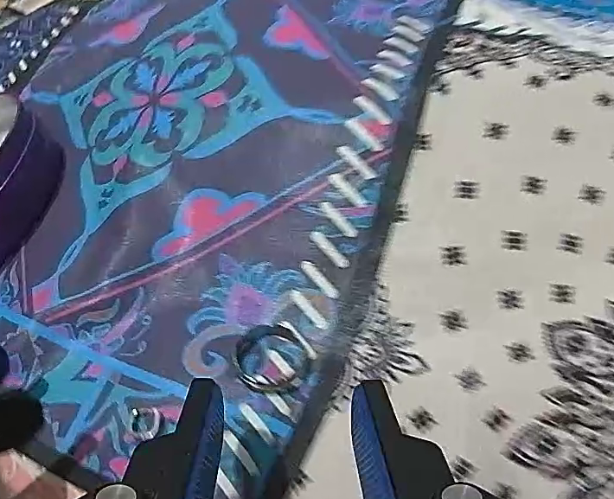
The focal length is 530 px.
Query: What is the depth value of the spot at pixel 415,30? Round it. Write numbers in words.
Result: twenty centimetres
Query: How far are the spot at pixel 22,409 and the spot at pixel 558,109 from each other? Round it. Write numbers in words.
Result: nineteen centimetres
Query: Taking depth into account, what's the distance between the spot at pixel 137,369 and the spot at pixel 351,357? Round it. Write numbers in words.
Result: seven centimetres
